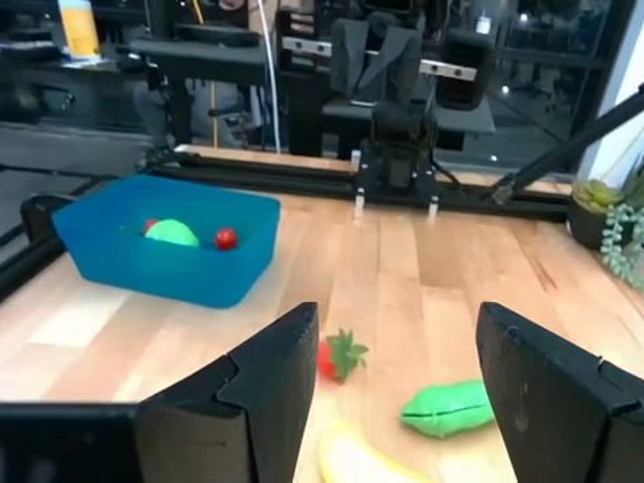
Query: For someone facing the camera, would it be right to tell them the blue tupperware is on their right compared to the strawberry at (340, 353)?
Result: Yes.
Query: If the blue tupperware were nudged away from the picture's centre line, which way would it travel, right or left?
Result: Left.
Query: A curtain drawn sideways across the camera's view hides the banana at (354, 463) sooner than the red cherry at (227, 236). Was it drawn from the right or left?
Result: Right.
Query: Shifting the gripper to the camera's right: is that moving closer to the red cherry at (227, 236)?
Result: No.
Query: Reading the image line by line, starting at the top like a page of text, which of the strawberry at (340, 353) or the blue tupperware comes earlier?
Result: The blue tupperware.
